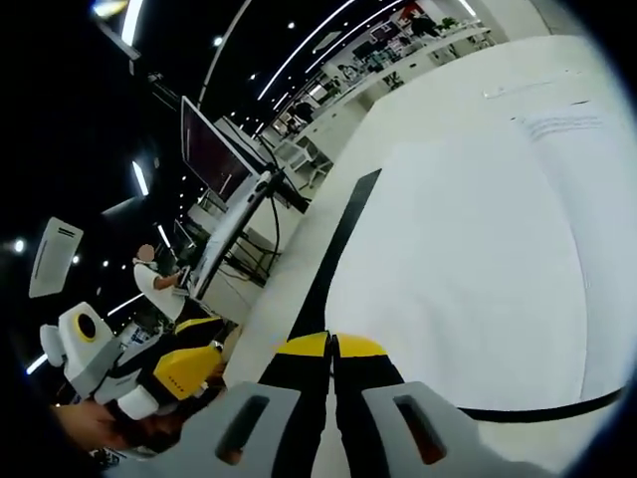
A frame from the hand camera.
farther from lens, the surface at <499, 265> or the surface at <430, 137>:
surface at <430, 137>
the surface at <473, 297> depth estimate (inches):
4.5
the surface at <308, 251> depth from viewpoint (inches):
14.1
lens-to-surface at <214, 153> distance (inches):
14.4
larger camera distance the surface at <331, 297> or the surface at <372, 131>:
surface at <372, 131>
straight-line distance the surface at <308, 251> to the surface at <372, 131> (inches):
15.9
